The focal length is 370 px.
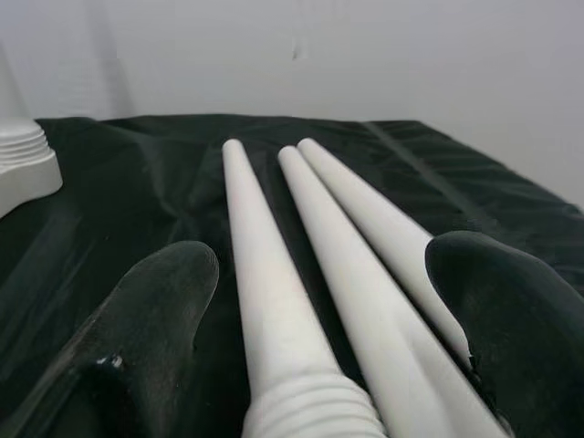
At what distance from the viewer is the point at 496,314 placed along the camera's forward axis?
2.88 inches

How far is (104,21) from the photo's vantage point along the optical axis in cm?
52.5

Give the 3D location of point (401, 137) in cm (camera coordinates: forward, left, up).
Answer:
(56.6, -17.1, 11.8)

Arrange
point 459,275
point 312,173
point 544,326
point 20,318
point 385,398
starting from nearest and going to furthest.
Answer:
point 544,326
point 459,275
point 385,398
point 20,318
point 312,173

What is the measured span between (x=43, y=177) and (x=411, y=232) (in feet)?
1.079

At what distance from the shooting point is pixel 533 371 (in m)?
0.064

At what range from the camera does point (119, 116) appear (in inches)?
22.92

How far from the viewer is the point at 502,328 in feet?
0.234

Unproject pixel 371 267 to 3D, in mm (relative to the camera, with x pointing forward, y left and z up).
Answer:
(183, -40, -27)

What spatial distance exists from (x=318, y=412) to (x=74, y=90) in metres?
0.613

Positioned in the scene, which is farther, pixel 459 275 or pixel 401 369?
pixel 401 369

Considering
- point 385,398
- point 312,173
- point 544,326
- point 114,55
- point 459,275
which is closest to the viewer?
point 544,326

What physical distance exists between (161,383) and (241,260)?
131 mm

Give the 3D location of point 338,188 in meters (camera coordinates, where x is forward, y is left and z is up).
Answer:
(0.284, -0.037, 0.020)

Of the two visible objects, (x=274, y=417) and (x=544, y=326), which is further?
(x=274, y=417)

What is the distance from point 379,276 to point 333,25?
0.507 metres

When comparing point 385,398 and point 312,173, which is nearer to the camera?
point 385,398

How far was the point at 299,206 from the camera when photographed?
0.272 metres

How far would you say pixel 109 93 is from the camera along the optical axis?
1.858 feet

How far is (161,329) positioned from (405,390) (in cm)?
9.2

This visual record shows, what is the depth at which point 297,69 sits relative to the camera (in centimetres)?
59.0

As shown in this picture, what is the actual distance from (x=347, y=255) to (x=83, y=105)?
547mm

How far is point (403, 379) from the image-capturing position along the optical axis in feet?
0.416
